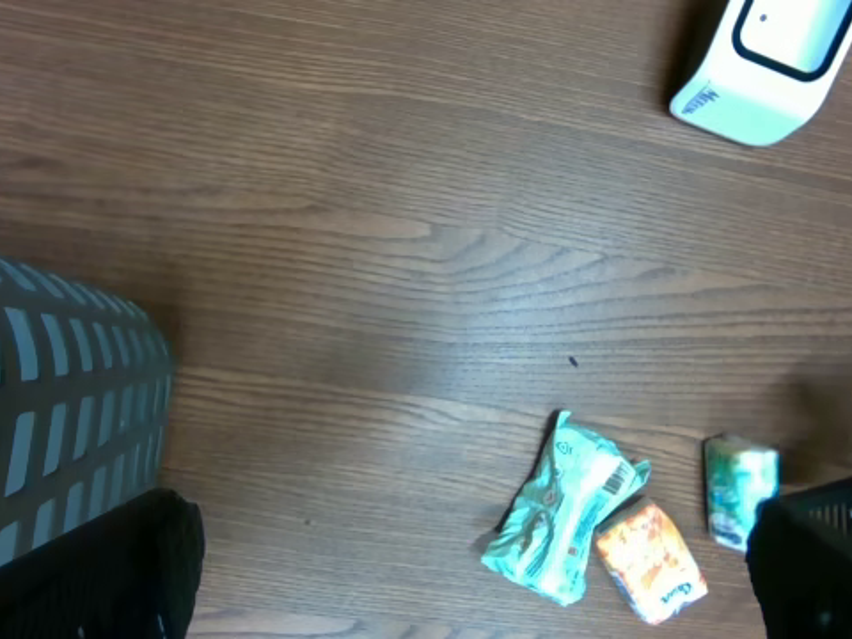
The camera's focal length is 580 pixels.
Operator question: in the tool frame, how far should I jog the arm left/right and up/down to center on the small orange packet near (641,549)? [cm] Move the gripper 11.9 centimeters right and 24.8 centimeters down.
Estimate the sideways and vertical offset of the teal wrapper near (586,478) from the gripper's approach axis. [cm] Aligning the claw with the teal wrapper near (586,478) in the tool frame takes 7.9 centimeters right and 19.9 centimeters down.
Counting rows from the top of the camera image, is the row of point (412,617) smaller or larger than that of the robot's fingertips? The row number is larger for point (412,617).
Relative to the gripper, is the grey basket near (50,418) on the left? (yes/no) yes
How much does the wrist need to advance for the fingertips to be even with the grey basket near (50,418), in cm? About 9.6 centimeters.
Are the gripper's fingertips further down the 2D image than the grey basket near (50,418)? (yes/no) Yes.
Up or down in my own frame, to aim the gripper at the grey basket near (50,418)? In the tool frame, pointing straight at the grey basket near (50,418) requires the gripper to move down.
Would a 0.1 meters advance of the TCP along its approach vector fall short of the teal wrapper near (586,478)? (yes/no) yes
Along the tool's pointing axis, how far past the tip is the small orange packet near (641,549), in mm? Approximately 220 millimeters.
